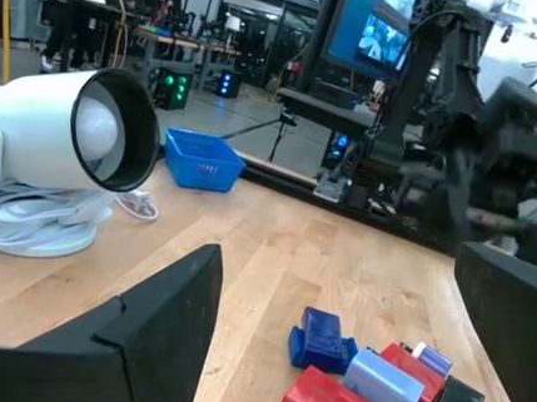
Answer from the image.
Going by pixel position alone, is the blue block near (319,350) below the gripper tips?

Yes

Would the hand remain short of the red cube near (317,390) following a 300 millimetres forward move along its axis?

No

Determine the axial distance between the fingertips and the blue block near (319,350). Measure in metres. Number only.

0.172

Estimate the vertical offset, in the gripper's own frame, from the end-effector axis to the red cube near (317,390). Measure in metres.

0.184 down

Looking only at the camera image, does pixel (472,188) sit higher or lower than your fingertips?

Higher

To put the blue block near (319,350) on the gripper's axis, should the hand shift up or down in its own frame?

down

